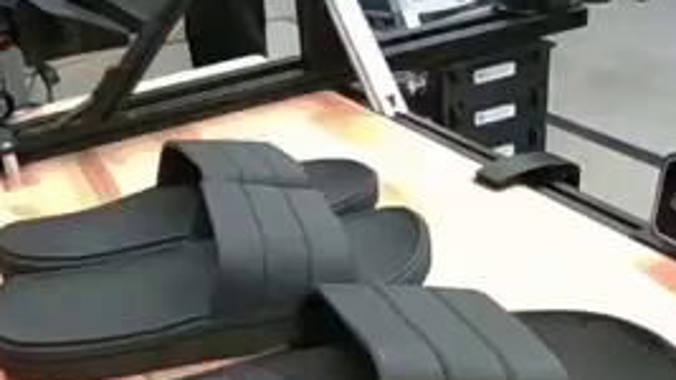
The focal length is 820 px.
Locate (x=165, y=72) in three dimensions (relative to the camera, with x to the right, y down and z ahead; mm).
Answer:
(-184, -125, 870)

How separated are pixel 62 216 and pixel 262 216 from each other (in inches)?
6.40

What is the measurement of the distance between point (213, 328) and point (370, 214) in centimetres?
13.8

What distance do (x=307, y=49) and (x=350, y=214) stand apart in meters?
0.344

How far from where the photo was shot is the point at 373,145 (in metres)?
0.672

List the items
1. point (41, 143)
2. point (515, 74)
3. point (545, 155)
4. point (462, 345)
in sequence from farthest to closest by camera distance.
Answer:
point (515, 74) → point (41, 143) → point (545, 155) → point (462, 345)

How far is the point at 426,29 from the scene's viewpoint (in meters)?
0.905

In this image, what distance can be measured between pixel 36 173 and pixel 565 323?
1.590 feet

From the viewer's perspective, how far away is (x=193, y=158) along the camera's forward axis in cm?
49.8

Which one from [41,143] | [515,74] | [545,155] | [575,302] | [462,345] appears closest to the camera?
[462,345]

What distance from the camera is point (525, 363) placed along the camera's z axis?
11.65 inches

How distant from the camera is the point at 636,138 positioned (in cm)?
314.5

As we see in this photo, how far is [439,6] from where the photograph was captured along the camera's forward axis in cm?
294.4

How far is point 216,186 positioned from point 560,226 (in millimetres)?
209

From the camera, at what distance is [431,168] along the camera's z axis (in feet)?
2.036

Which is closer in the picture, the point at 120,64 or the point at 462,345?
the point at 462,345

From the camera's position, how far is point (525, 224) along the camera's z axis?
1.720ft

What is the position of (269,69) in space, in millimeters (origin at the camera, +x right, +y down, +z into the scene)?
(-72, -120, 847)

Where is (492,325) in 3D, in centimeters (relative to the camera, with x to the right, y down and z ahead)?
(5.6, 5.1, 31.9)

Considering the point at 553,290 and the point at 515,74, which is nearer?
the point at 553,290

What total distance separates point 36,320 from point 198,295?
3.35 inches

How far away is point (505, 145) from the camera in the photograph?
3.046 ft
